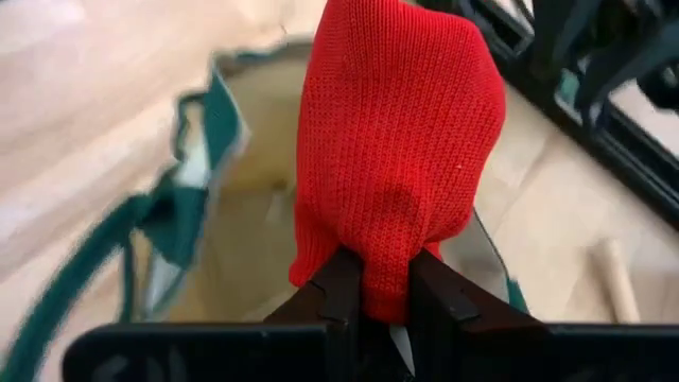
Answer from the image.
Operator: Of the two, point x=528, y=54 and the red glove seen at x=398, y=139, which one is farther back? Reply in plain English.
Robot: Probably point x=528, y=54.
Operator: Of the two, point x=290, y=30 and point x=62, y=153, which one is farther back? Reply in plain English.
Robot: Probably point x=290, y=30.
Operator: Of the two, point x=33, y=235 and point x=292, y=300, which one is farther back? Reply in plain English.
Robot: Probably point x=33, y=235.
Operator: Of the two, point x=659, y=62 and point x=607, y=308, which one is farther back? Reply in plain English.
Robot: Probably point x=607, y=308.
Operator: Between point x=528, y=54 and the red glove seen at x=398, y=139, how far is it? Reply in plain English.
Robot: That's roughly 0.367 meters.
